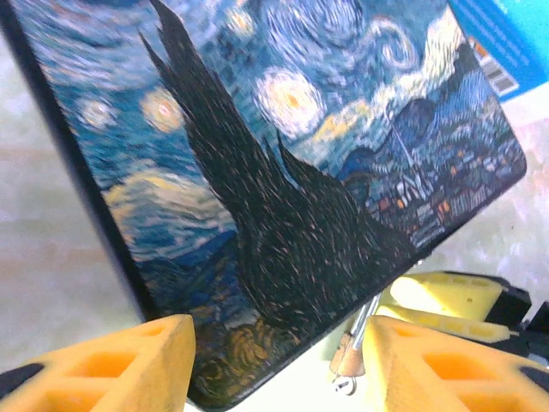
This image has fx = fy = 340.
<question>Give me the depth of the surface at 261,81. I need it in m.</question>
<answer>0.140</answer>
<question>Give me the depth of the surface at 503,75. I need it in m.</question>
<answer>0.324</answer>
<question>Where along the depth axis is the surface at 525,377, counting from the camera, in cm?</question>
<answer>6.1</answer>
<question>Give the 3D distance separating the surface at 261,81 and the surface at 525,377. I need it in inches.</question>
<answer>4.9</answer>
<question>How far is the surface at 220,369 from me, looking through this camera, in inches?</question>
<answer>4.3</answer>
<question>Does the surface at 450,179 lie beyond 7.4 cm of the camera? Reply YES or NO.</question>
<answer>YES</answer>
